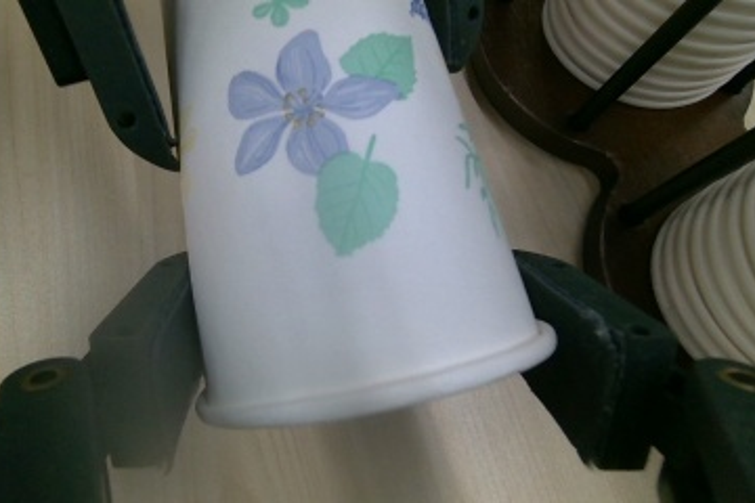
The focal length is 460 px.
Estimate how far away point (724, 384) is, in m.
0.053
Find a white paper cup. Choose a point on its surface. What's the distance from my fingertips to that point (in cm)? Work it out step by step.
Where the fingertips would meet: at (352, 277), depth: about 11.2 cm
White paper cup: at (363, 313), depth: about 5.1 cm
Ahead = object depth - fingertip depth = 5.1 - 11.2 = -6.1 cm
Right of the fingertips: about -0.3 cm
Down from the fingertips: about 0.0 cm
Distance = sqrt(ahead^2 + right^2 + down^2) = sqrt((-6.1)^2 + (-0.3)^2 + 0.0^2) = 6.1 cm
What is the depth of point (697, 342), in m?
0.129
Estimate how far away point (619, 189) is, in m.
0.154
